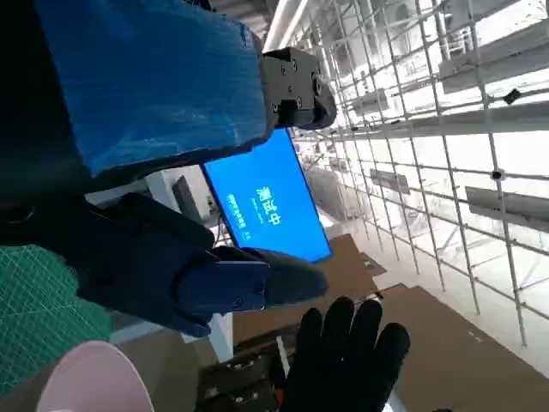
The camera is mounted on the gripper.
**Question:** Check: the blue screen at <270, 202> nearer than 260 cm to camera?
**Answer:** yep

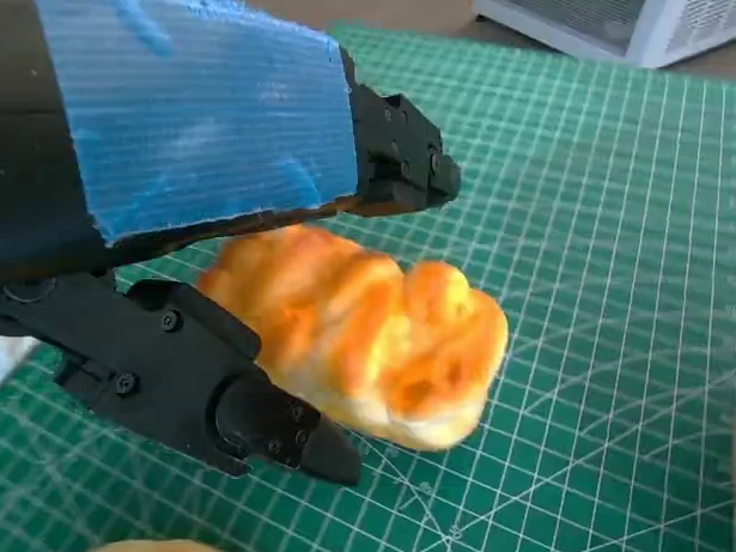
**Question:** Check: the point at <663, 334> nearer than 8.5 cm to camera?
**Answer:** nope

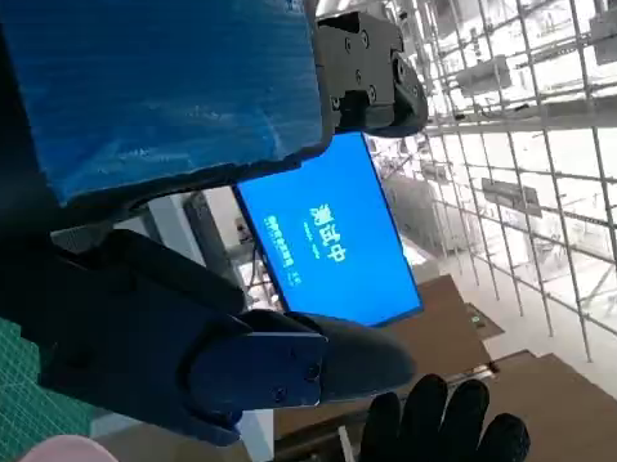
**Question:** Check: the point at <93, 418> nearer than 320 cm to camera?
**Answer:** yep

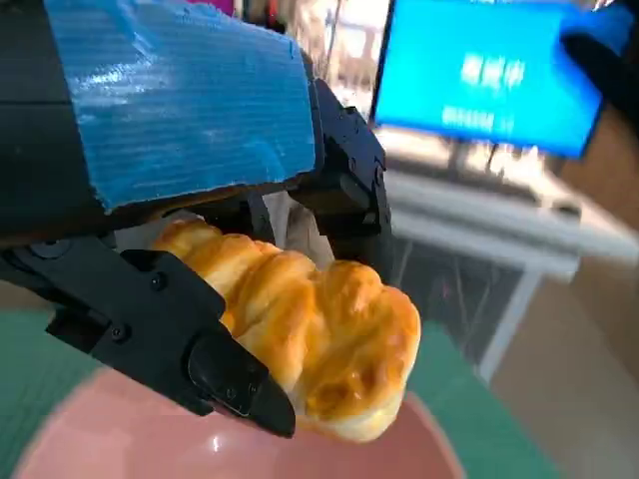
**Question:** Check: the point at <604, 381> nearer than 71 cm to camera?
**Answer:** nope

